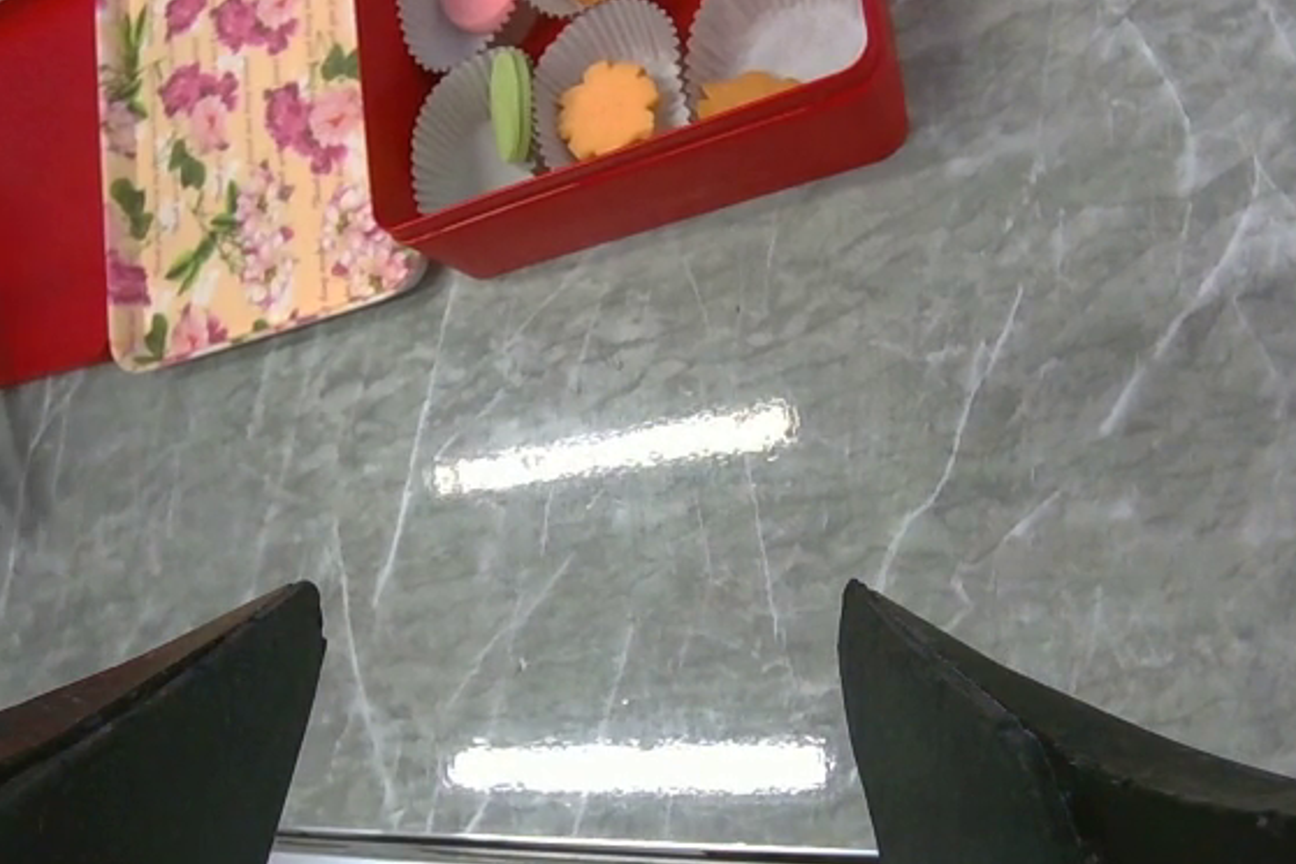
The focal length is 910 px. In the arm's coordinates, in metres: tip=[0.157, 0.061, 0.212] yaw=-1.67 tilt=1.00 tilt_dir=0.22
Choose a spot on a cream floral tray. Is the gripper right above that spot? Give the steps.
Cream floral tray: pixel (242, 232)
Spot straight below the gripper: (851, 571)
Gap right in the image ~ -0.310 m
Gap up in the image ~ 0.173 m
Image right, in the arm's axes = (cos(yaw), sin(yaw)) = (cos(-1.67), sin(-1.67)) = (-0.099, -0.995)
Image up, in the arm's axes = (-sin(yaw), cos(yaw)) = (0.995, -0.099)
Move = gap right * image right + gap up * image up = -0.310 * (-0.099, -0.995) + 0.173 * (0.995, -0.099) = (0.203, 0.291) m
Target = tip + move = (0.157, 0.061) + (0.203, 0.291) = (0.360, 0.352) m
Length of the move = sqrt(0.203**2 + 0.291**2) = 0.355 m
Lined up (within 0.02 m)? 0.355 >= 0.02, so no
